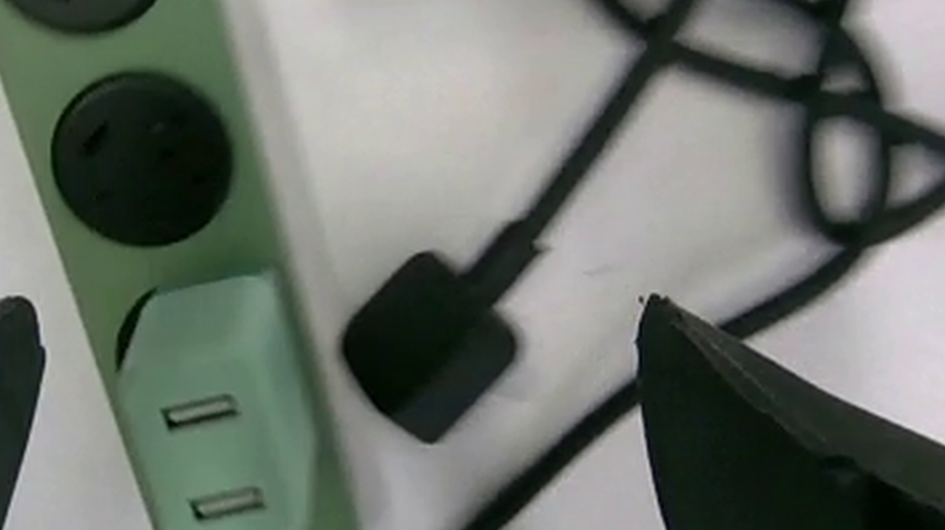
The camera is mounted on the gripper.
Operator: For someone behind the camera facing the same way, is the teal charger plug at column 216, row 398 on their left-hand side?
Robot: yes
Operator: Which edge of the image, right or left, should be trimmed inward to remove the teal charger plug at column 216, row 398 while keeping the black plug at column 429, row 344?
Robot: left
